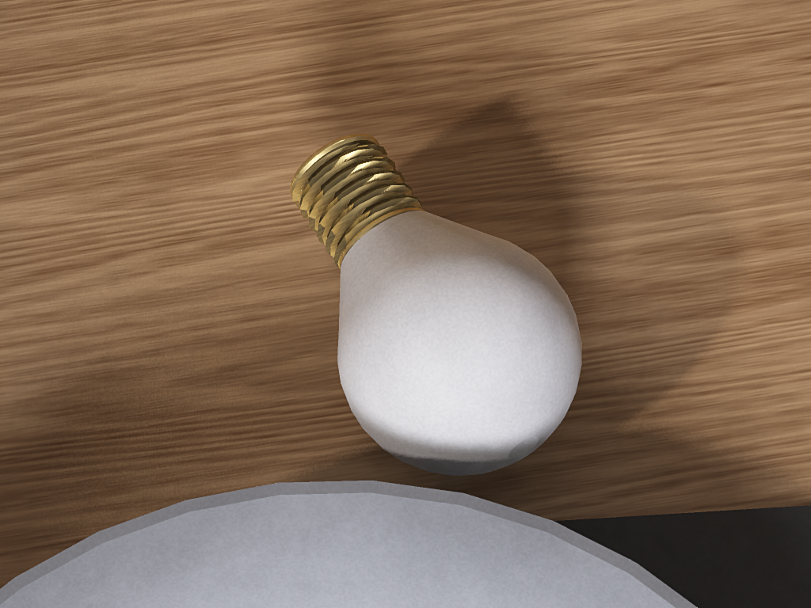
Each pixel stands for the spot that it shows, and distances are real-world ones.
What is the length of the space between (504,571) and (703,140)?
144 mm

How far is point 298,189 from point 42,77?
0.304 feet

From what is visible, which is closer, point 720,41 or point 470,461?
point 470,461

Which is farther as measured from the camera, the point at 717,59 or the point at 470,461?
the point at 717,59

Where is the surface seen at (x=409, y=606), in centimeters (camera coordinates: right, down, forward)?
(0.1, 6.9, 68.7)

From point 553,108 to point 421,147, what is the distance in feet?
0.116

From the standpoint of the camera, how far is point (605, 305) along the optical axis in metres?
0.741

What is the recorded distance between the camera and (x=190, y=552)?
0.676 m

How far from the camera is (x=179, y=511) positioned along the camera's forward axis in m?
0.671

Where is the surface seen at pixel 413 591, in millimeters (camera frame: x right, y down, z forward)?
(2, 66, 684)

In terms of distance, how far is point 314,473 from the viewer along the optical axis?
725 mm

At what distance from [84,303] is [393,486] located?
0.117m

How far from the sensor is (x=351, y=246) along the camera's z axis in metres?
0.710

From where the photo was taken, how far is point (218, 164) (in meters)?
0.764

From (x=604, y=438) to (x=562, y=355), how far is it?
0.143ft

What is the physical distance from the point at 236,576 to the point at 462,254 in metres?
0.090

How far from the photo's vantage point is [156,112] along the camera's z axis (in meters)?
0.772

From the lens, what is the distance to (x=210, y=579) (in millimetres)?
682

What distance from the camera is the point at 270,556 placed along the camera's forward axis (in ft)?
2.232

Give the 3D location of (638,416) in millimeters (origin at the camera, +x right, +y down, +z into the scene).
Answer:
(57, 27, 727)
